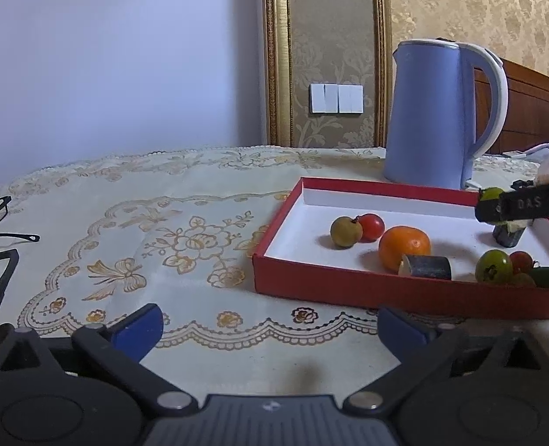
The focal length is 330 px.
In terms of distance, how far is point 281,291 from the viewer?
0.240m

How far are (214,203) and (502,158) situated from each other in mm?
745

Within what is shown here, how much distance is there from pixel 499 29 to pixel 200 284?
1.572 meters

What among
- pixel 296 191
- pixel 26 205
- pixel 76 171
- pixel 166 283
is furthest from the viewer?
pixel 76 171

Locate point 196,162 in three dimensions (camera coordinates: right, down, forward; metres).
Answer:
(-0.150, -0.117, 0.613)

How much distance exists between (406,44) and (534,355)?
484 millimetres

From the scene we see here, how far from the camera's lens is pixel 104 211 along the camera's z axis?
40.8 centimetres

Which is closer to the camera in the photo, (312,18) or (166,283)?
(166,283)

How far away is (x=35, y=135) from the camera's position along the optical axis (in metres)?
0.831

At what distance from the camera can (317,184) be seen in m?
0.392

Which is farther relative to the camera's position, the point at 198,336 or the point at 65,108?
the point at 65,108

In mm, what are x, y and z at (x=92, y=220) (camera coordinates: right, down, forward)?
(-239, -4, 382)

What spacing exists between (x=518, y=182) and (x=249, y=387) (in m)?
0.590

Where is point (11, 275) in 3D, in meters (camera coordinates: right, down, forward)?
(-0.278, 0.055, 0.259)

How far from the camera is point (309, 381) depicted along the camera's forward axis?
171 millimetres

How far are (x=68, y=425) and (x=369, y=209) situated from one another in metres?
0.376

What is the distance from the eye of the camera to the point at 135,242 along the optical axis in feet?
1.064

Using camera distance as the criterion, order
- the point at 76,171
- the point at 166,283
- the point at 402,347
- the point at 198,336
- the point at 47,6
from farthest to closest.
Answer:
1. the point at 47,6
2. the point at 76,171
3. the point at 166,283
4. the point at 198,336
5. the point at 402,347

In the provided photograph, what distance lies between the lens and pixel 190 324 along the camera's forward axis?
217 mm

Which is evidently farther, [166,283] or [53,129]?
[53,129]

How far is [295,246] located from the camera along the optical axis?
1.023 ft

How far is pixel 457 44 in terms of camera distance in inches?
14.70

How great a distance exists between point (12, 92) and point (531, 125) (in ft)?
6.741
